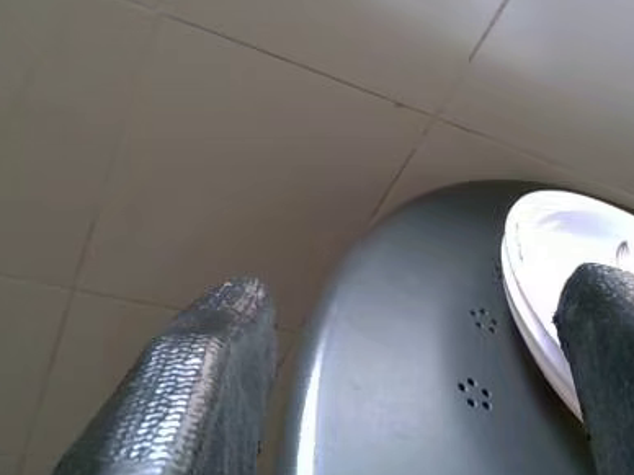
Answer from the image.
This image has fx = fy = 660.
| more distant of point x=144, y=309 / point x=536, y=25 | Point x=144, y=309. |
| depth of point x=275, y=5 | 42 centimeters. |
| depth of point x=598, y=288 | 9 centimeters. |
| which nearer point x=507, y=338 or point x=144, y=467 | Point x=144, y=467. |
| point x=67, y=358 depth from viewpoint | 59 centimeters. |
